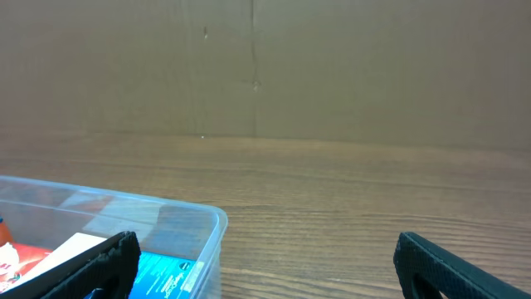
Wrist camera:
Q: State the distance between the gripper fingertips and the container at pixel x=51, y=210.
Options: 327 mm | 534 mm | 870 mm
A: 327 mm
